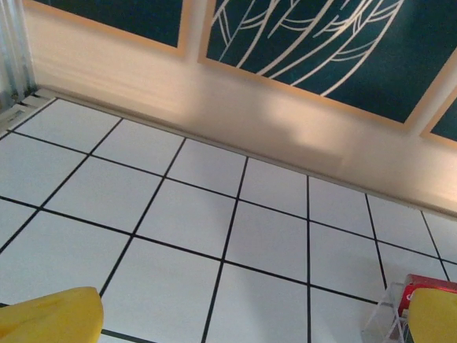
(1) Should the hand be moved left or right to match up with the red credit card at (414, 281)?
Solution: right
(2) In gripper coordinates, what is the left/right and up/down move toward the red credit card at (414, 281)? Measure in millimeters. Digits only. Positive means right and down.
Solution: (150, 130)
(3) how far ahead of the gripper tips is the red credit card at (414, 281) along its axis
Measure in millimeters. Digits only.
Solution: 150
